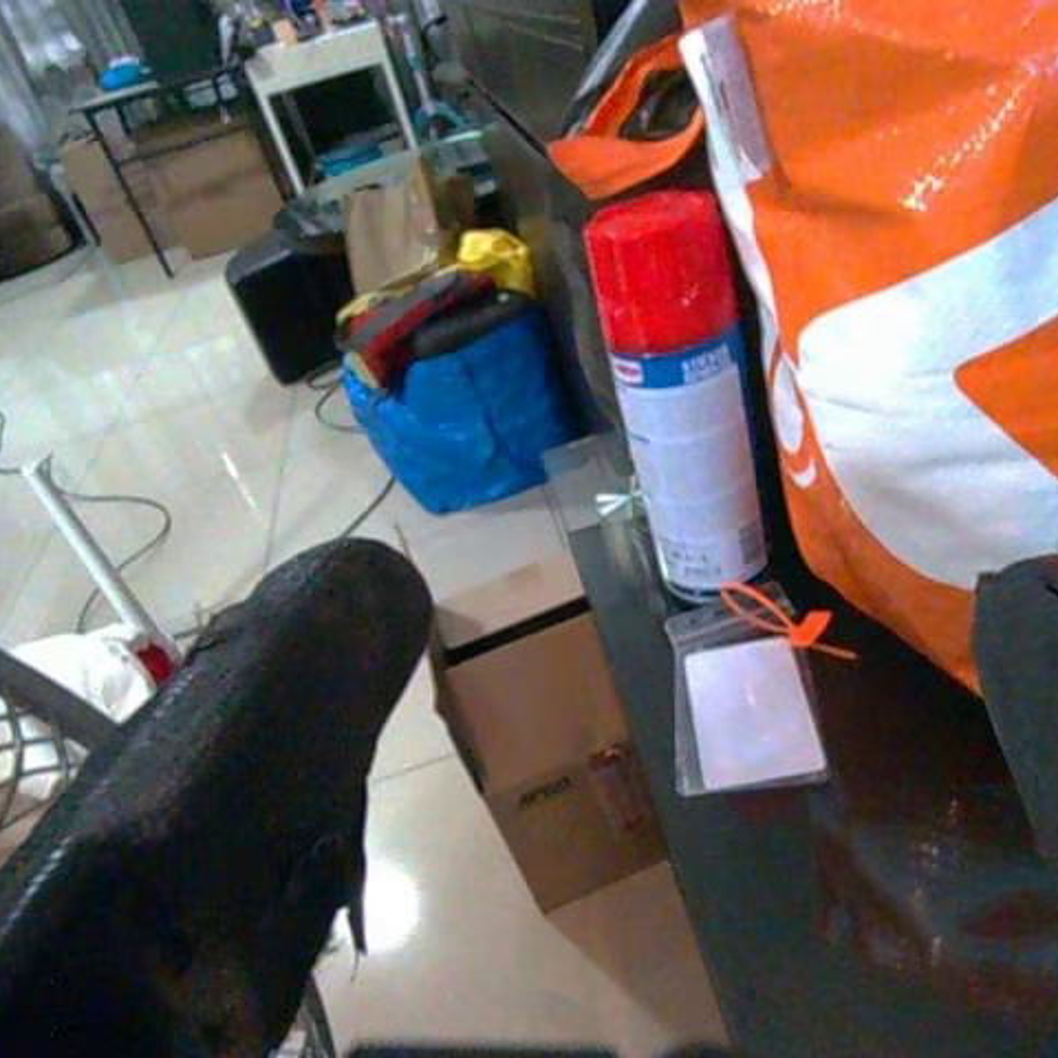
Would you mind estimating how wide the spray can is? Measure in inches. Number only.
2.2
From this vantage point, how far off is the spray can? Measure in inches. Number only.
13.8
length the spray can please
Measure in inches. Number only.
7.4
